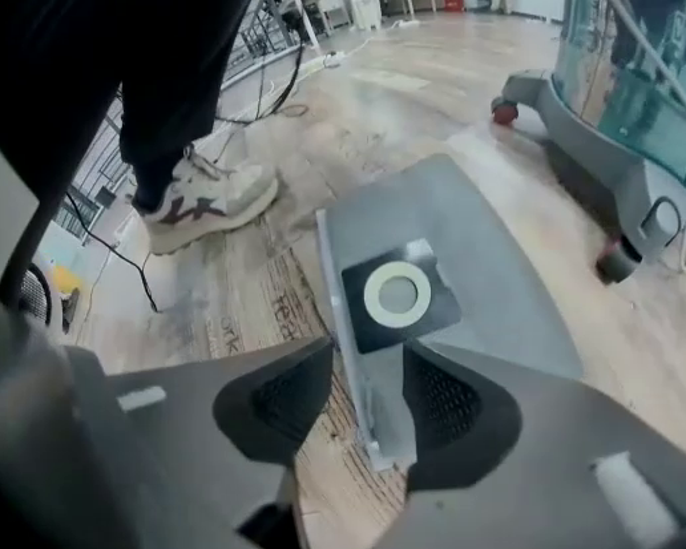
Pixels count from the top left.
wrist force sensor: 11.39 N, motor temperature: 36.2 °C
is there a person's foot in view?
yes, someone's foot in a sneaker is on the left side.

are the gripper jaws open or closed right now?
the jaws are open, with a gap between the two tips.

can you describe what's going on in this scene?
a gripper with two dark textured tips is reaching over a flat grey bag-like item with a dark square and a pale ring on it, lying on a wood-look floor. a person in dark pants and light sneakers stands to the left, with some cables behind them. on the right there's a teal see-through container on a grey base with casters.

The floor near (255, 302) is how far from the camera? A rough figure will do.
26 centimeters

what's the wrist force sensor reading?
the wrist force sensor reads 11.39 N.

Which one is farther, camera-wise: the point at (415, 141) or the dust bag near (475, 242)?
the point at (415, 141)

